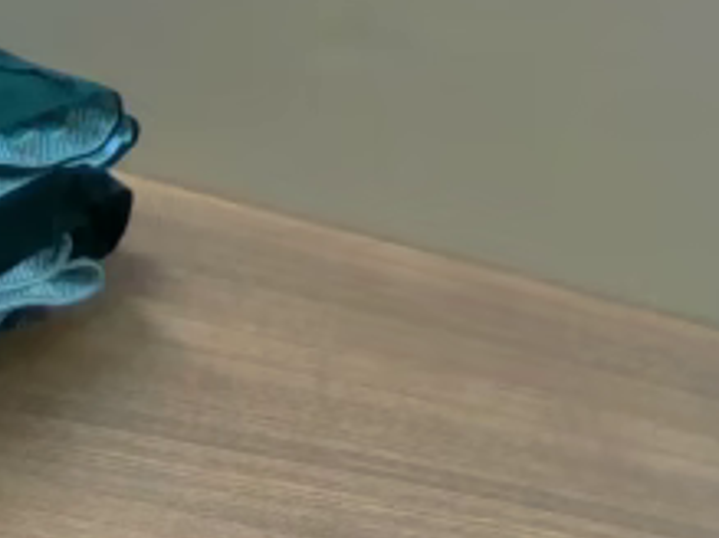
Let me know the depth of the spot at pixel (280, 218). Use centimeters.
61.6 centimeters
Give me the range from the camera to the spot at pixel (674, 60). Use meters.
0.590 meters
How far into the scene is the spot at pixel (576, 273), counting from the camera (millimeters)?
649 millimeters
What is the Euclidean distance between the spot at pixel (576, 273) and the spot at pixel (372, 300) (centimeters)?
15.3 centimeters
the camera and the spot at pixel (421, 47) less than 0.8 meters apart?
Yep
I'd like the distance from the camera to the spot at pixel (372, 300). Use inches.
22.1 inches
